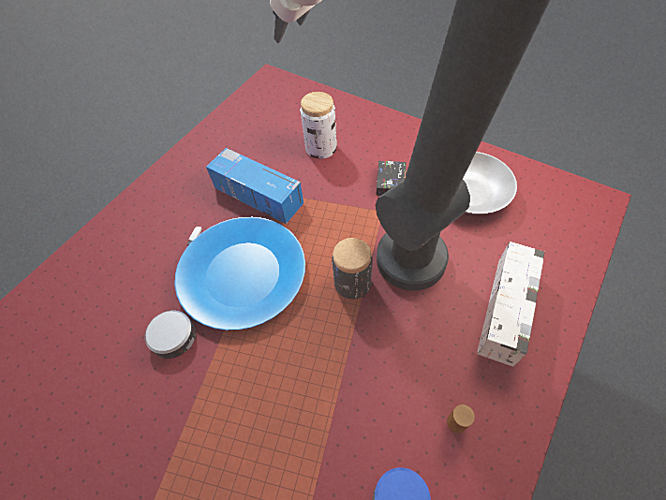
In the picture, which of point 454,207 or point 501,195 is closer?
point 454,207

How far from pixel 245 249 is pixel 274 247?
63 millimetres

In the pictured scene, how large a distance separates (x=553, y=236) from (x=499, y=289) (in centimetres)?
24.4

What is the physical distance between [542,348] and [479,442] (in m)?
0.211

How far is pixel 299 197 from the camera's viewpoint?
37.21 inches

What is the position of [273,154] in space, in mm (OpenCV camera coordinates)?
(-150, -240, 1071)

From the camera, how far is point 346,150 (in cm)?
106.6

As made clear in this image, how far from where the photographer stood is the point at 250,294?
0.852 metres

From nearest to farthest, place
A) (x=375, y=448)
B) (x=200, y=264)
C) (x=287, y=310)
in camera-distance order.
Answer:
1. (x=375, y=448)
2. (x=287, y=310)
3. (x=200, y=264)

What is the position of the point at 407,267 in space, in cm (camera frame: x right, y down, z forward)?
(14.6, 3.4, 82.8)

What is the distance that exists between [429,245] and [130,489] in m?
0.636

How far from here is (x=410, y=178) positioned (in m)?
0.639

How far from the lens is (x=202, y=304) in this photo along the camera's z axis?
83.6cm

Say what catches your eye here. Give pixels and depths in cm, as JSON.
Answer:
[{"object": "can", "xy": [170, 334], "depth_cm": 78.1}, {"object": "jar", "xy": [352, 268], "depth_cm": 74.5}, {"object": "box", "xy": [511, 304], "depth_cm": 73.8}, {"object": "plate", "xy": [240, 273], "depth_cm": 87.9}]

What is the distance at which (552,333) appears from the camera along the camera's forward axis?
2.567ft

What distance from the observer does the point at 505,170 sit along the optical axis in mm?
957

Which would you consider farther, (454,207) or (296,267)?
(296,267)

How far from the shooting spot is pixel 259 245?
0.915 metres
